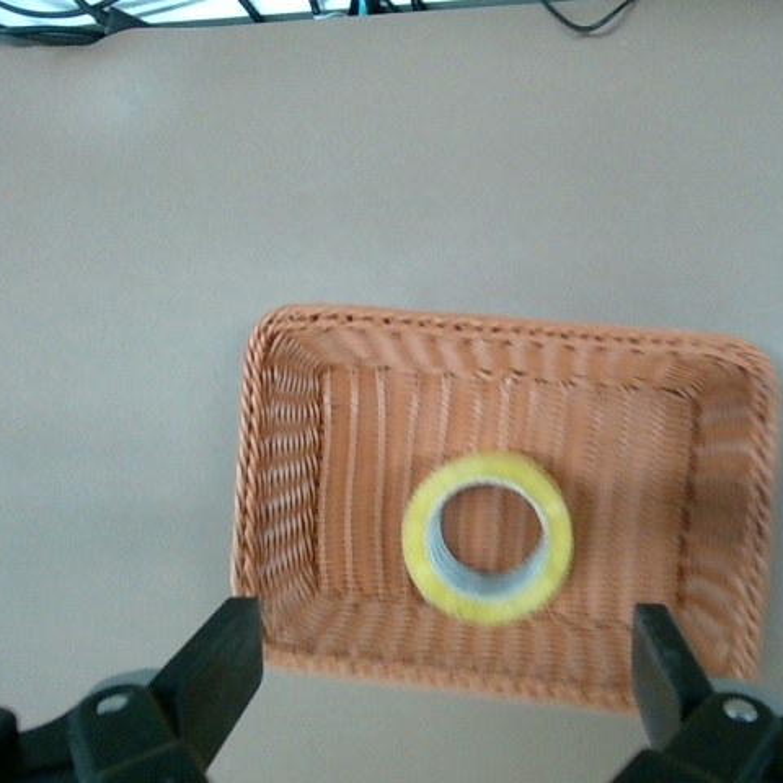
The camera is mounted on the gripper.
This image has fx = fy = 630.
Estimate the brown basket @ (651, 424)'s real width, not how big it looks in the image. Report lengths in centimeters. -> Just about 24.4 cm.
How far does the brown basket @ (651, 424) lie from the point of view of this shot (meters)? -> 0.453 m from the camera.
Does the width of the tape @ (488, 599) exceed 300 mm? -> no
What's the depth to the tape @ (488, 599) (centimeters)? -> Its depth is about 42.1 cm.
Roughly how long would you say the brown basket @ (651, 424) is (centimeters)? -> Somewhere around 34.5 cm.
